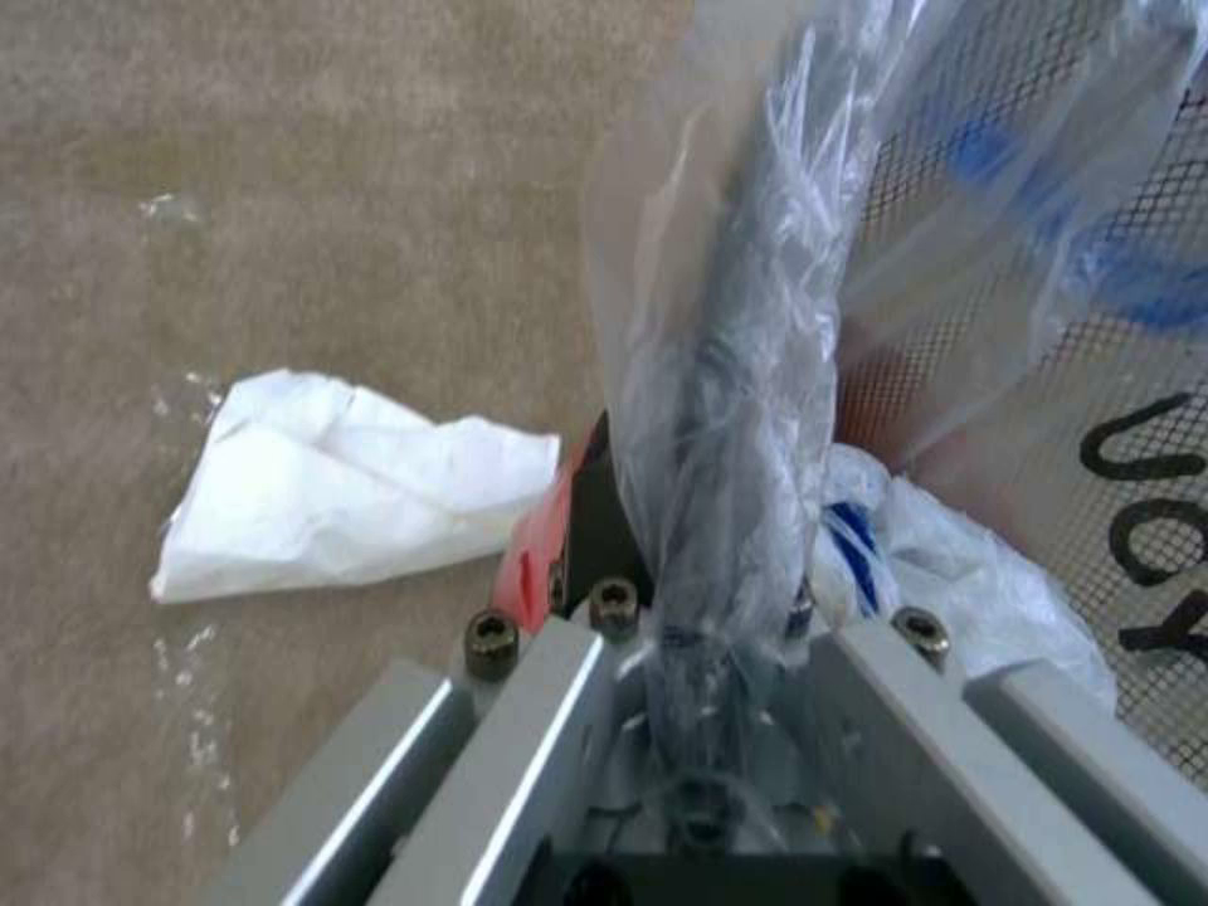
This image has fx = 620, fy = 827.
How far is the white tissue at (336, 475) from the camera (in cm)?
40.7
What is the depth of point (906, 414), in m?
0.222
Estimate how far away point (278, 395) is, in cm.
44.0
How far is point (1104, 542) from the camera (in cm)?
19.4
